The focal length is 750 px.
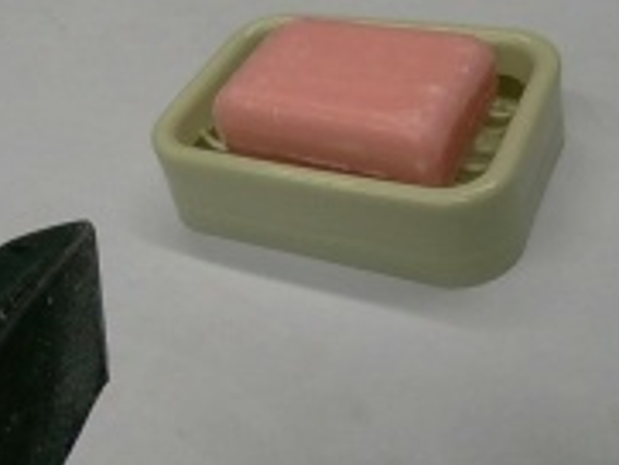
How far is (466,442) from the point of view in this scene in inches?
7.22

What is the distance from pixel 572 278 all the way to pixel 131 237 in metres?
0.148

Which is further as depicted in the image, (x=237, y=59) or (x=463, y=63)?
(x=237, y=59)

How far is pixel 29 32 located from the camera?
15.42 inches

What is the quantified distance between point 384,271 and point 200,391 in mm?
64

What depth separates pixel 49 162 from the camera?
0.307 metres

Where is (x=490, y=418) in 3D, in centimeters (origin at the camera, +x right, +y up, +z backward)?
(4.6, -4.7, -18.6)

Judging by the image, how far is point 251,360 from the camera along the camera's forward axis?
215mm

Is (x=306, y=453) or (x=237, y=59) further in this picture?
(x=237, y=59)

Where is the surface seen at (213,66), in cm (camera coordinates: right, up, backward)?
(-3.4, 5.9, -26.7)

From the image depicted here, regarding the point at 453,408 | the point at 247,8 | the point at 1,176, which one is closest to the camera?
the point at 453,408

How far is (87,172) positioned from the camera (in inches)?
11.64

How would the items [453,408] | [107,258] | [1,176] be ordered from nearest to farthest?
[453,408]
[107,258]
[1,176]

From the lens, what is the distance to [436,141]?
20.4 cm

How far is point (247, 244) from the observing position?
0.247 metres

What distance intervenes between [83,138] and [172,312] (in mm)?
114

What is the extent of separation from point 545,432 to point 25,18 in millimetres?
347

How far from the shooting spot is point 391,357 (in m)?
0.205

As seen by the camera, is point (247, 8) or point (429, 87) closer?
point (429, 87)

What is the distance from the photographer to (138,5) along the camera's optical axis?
1.263 ft

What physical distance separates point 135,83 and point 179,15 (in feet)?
0.180

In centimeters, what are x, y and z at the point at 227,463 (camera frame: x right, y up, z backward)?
(-2.1, -6.0, -19.4)

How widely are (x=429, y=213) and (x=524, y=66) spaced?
0.072 metres
